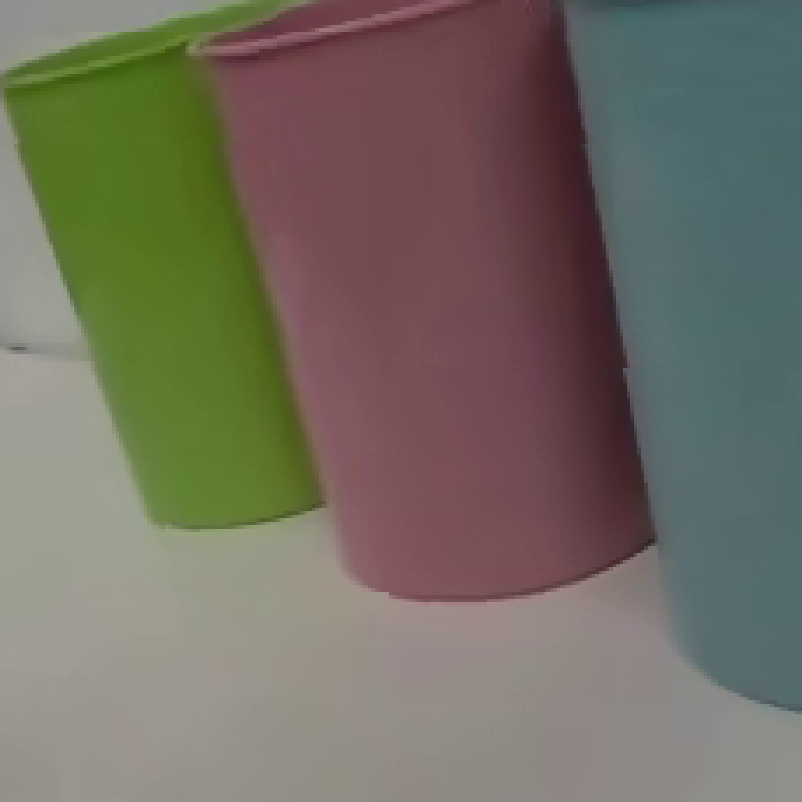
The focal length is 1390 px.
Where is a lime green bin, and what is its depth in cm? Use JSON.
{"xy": [124, 166], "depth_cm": 59.7}
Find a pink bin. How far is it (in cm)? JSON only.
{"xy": [418, 208], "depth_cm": 47.5}
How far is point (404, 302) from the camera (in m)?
0.494
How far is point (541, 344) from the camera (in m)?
0.499
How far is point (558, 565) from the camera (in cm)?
53.7
